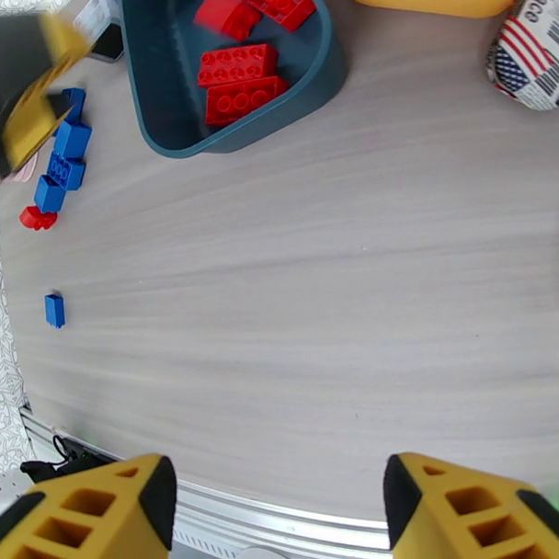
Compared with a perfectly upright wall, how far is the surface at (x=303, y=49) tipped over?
approximately 90°
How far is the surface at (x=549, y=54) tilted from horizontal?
approximately 21°
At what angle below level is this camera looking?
approximately 60°
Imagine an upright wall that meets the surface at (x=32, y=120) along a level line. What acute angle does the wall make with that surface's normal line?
approximately 72°
